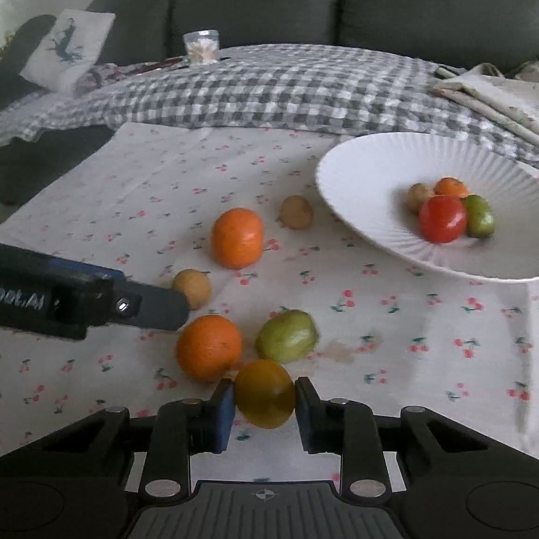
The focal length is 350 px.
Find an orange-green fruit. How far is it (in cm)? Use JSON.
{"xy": [264, 393], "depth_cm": 12.9}
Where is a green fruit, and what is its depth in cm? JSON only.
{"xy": [287, 335], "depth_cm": 18.2}
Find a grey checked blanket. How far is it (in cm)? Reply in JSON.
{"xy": [289, 91], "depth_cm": 40.9}
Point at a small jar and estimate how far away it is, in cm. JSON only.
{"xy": [201, 47], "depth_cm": 56.8}
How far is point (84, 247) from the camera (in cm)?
30.2
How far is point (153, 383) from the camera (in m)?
0.193
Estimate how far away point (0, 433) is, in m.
0.173
